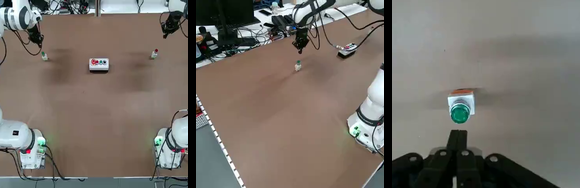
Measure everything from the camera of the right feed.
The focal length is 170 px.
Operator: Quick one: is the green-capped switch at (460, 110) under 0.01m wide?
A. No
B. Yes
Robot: A. No
